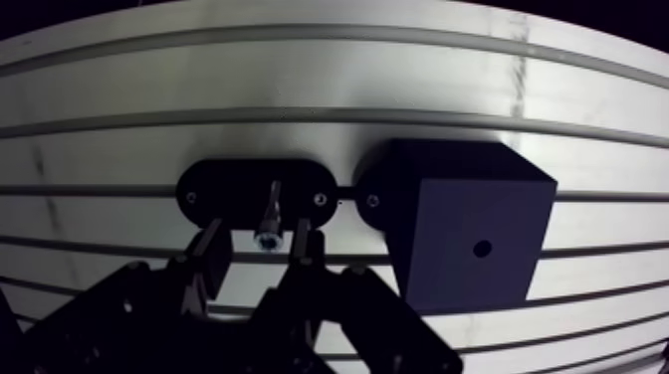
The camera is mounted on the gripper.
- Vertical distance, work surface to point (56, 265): 0.0 inches
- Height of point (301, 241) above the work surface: 3.5 inches
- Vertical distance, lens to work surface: 8.8 inches
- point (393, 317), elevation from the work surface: 5.6 inches
